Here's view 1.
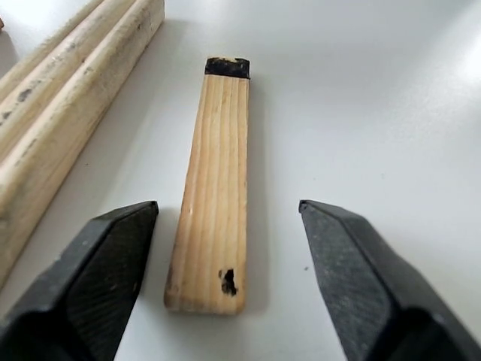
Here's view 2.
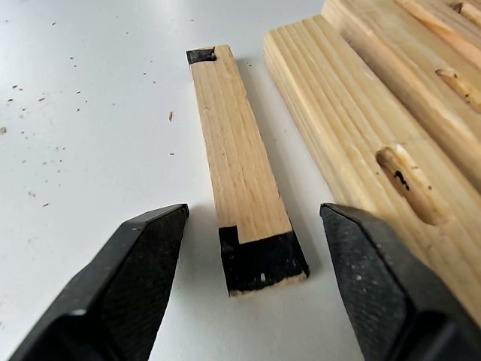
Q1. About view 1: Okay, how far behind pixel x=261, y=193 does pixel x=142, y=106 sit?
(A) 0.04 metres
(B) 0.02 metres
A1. (B) 0.02 metres

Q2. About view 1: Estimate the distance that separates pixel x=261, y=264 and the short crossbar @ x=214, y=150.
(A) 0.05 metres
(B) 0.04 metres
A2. (A) 0.05 metres

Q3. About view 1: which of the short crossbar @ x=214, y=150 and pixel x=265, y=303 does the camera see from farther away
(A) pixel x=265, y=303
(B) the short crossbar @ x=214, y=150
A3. (B) the short crossbar @ x=214, y=150

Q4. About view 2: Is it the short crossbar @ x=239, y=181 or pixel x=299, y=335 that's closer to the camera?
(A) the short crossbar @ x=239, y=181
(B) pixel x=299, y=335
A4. (B) pixel x=299, y=335

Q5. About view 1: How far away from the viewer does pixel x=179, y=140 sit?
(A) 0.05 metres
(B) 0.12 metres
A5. (B) 0.12 metres

